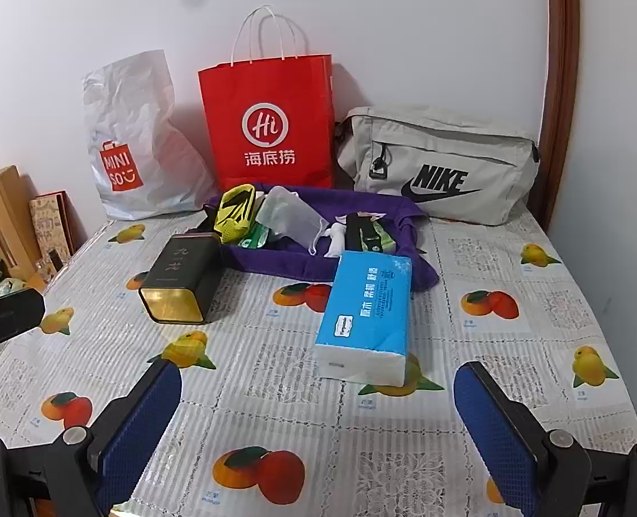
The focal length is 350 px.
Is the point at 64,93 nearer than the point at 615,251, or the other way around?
the point at 615,251

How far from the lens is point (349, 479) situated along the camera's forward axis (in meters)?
0.26

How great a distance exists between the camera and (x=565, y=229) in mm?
653

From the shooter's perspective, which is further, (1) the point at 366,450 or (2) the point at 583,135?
(2) the point at 583,135

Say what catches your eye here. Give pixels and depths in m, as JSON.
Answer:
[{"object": "purple cloth tray", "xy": [277, 266], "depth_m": 0.486}, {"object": "yellow-green pouch", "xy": [235, 215], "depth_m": 0.543}, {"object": "blue tissue pack", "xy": [365, 317], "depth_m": 0.340}, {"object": "dark tin", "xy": [181, 283], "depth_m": 0.393}]

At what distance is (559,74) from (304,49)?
21.59 inches

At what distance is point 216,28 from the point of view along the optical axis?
1.932 ft

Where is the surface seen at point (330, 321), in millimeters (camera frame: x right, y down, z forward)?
(12, 63, 343)

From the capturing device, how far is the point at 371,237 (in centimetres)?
51.2

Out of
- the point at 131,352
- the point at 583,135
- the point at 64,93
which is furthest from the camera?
the point at 64,93

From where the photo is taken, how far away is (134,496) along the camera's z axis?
235 millimetres

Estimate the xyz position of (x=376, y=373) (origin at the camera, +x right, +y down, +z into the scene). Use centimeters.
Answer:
(5.8, 11.3, 33.0)

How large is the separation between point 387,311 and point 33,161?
1082 mm

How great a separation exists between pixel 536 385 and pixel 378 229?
31.8cm

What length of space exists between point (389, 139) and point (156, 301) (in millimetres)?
447

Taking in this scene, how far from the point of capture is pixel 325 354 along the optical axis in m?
0.33

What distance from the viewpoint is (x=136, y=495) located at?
0.24m

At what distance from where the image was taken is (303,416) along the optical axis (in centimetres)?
31.4
